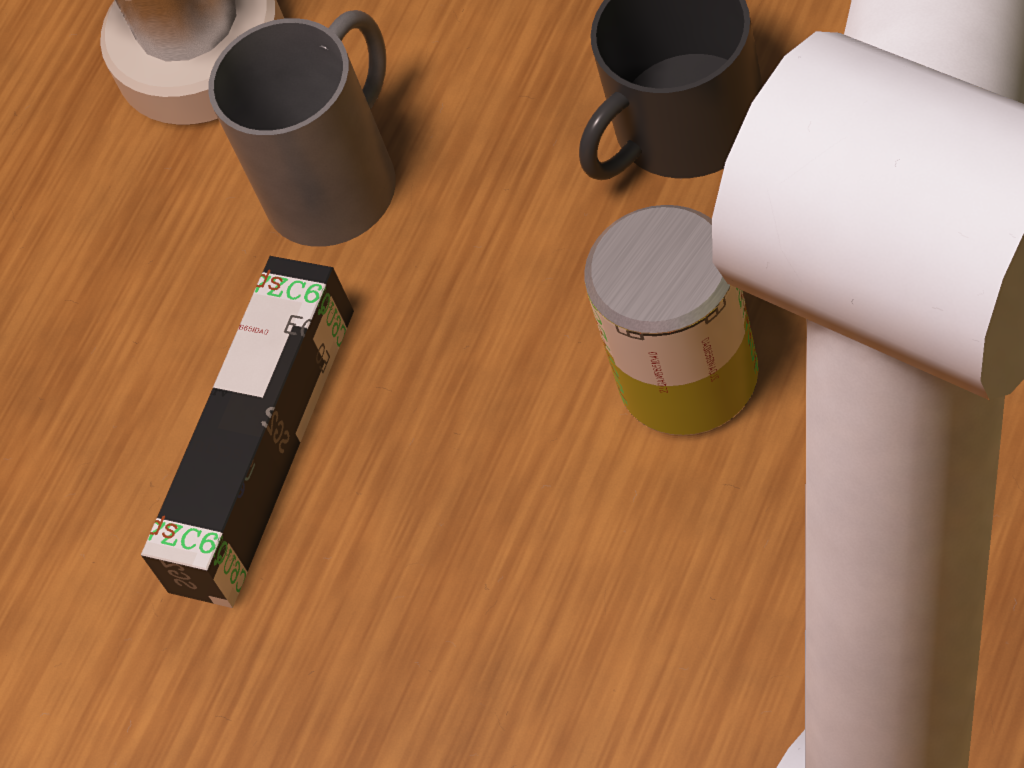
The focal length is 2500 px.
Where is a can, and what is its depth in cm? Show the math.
Position in the image: (671, 321)
Opposite edges: (603, 342), (743, 298)
Size in the image = √((743 − 603)² + (342 − 298)²) = 147 px
Real size ≈ 7.2 cm
Depth = focal length × real size ÷ size in the image = 2500 × 7.2 ÷ 147 = 122.4 cm
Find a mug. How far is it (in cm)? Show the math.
Position in the image: (320, 155)
Opposite edges: (290, 18), (318, 246)
Size in the image = √((318 − 290)² + (246 − 18)²) = 230 px
Real size ≈ 12.9 cm
Depth = focal length × real size ÷ size in the image = 2500 × 12.9 ÷ 230 = 140.2 cm
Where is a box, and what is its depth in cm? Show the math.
Position in the image: (249, 432)
Opposite edges: (181, 595), (316, 264)
Size in the image = √((316 − 181)² + (595 − 264)²) = 357 px
Real size ≈ 19.0 cm
Depth = focal length × real size ÷ size in the image = 2500 × 19.0 ÷ 357 = 133.1 cm
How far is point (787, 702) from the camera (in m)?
1.206
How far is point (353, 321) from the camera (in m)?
1.368
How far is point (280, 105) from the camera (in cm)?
139.9
